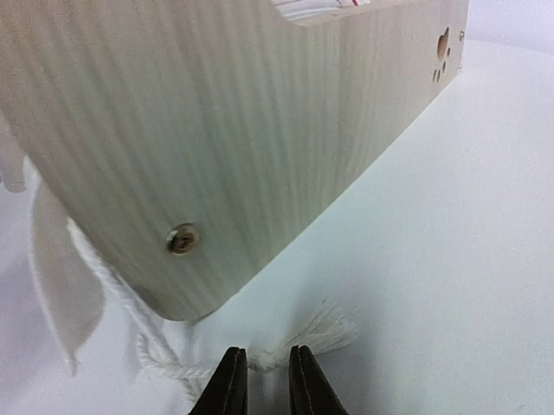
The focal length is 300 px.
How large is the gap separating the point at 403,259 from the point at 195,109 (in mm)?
111

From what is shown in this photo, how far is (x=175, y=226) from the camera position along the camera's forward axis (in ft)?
0.287

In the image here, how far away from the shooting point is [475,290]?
0.108 m

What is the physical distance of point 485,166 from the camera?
0.163 m

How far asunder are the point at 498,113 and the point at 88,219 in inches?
12.01

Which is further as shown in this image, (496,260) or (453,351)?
(496,260)

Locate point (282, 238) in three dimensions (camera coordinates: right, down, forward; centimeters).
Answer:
(0.6, 1.4, 14.1)

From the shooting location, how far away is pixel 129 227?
0.077 meters

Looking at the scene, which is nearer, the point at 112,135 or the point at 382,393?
the point at 112,135

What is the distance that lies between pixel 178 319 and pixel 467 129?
0.788 ft

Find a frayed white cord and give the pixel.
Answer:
(325, 330)

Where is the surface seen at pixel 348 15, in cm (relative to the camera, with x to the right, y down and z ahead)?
(3.1, -7.6, 9.8)

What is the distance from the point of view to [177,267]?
9.8 centimetres

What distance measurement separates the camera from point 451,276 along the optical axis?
4.58 inches

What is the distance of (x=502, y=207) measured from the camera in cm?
13.6

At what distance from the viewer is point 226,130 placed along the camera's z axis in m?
0.084

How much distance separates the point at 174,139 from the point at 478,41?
2.015 ft

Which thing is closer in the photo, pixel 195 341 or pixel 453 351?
pixel 453 351
